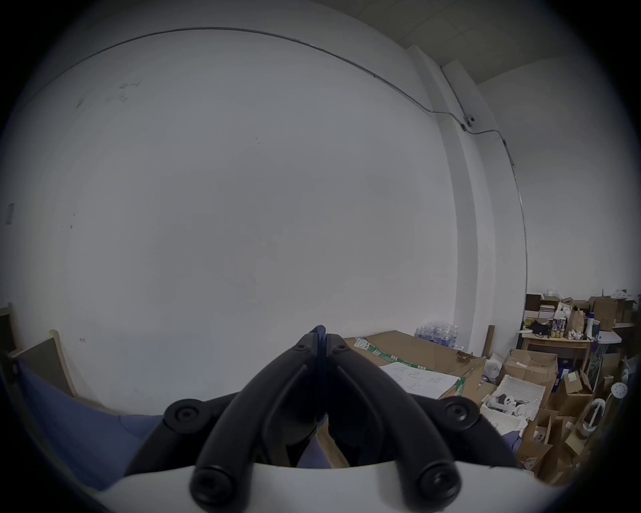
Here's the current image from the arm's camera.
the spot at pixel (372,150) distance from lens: 42.5 in
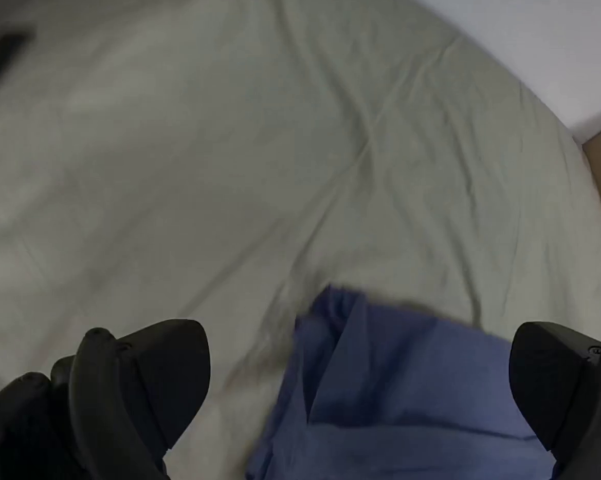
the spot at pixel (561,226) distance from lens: 16.2 in
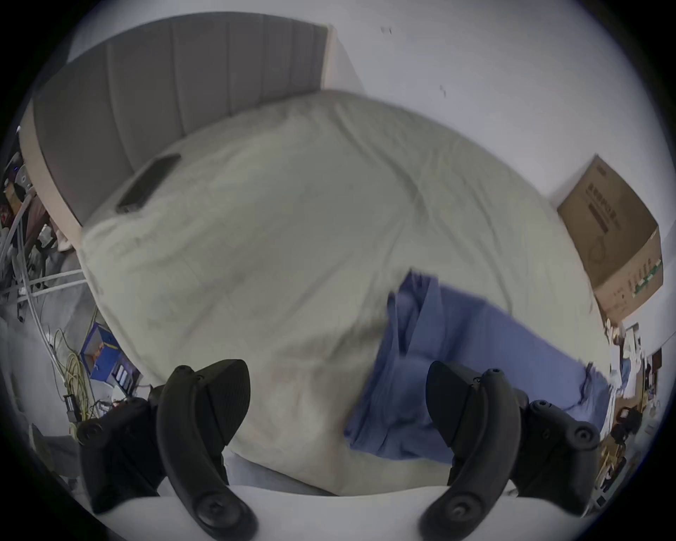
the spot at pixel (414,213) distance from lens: 10.6 in
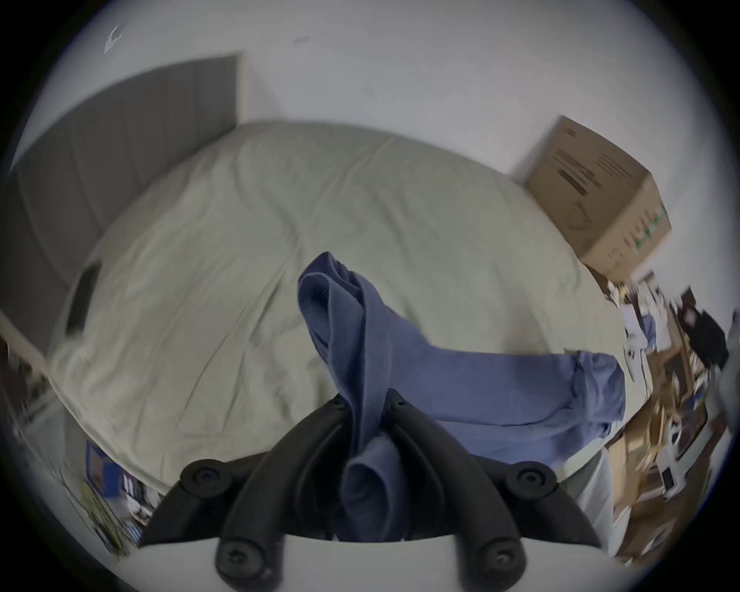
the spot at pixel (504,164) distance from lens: 34.2 in
